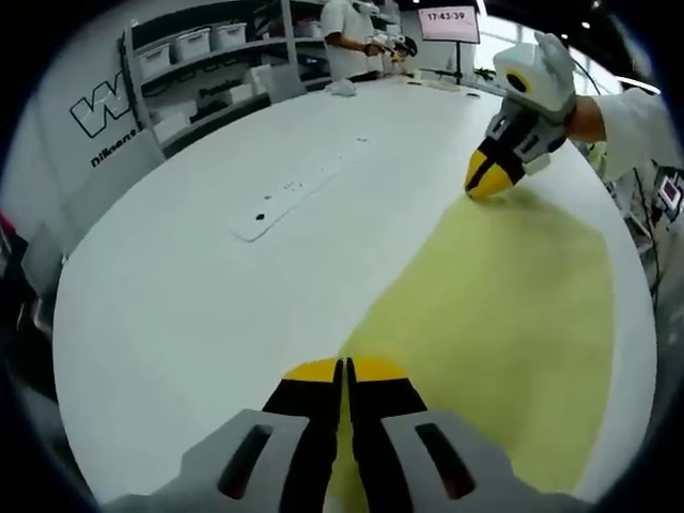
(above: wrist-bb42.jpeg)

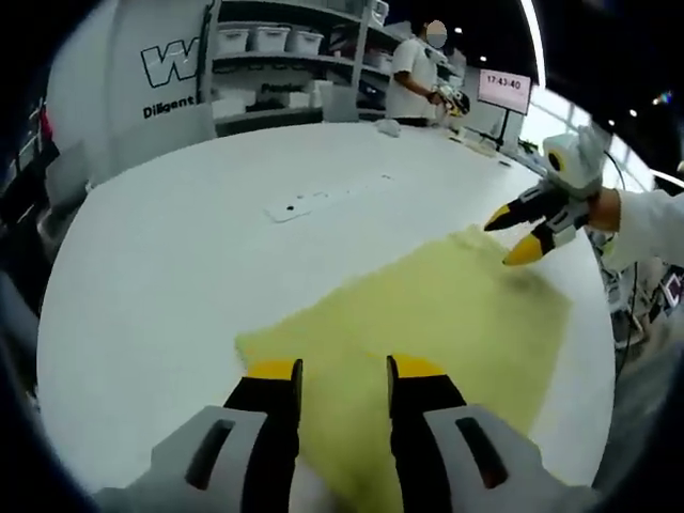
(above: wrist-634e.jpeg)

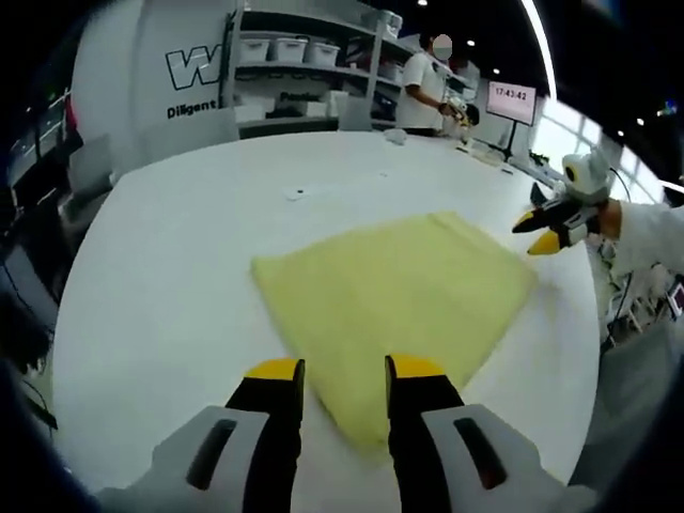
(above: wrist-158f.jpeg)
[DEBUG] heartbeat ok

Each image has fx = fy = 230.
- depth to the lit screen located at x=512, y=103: 1205 mm
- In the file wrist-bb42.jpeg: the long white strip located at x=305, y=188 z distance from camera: 256 mm
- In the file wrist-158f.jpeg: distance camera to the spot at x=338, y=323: 193 mm
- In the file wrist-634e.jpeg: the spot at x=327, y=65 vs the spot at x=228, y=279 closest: the spot at x=228, y=279
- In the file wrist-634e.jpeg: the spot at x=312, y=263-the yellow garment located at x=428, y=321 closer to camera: the yellow garment located at x=428, y=321
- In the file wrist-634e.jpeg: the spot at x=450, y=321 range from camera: 192 mm
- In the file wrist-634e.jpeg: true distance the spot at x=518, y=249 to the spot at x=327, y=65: 3038 mm
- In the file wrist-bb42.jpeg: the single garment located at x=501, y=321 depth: 129 mm
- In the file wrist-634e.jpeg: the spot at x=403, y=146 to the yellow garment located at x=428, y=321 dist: 674 mm
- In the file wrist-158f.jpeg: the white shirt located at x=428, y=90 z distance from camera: 1191 mm
